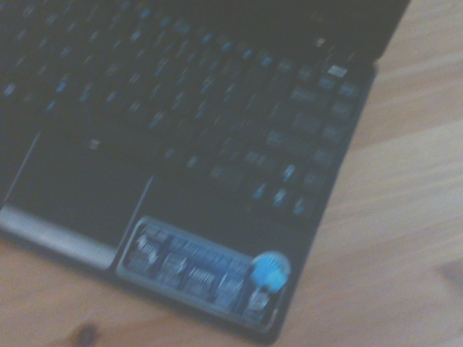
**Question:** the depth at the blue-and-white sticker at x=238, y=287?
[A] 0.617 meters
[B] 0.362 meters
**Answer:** B

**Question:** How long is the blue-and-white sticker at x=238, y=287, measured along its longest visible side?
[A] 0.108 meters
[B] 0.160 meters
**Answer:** A

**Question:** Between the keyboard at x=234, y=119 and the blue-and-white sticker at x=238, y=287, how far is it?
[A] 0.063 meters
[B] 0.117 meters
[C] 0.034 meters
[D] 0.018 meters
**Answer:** B

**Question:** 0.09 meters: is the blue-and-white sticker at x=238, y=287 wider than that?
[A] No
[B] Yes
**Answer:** A

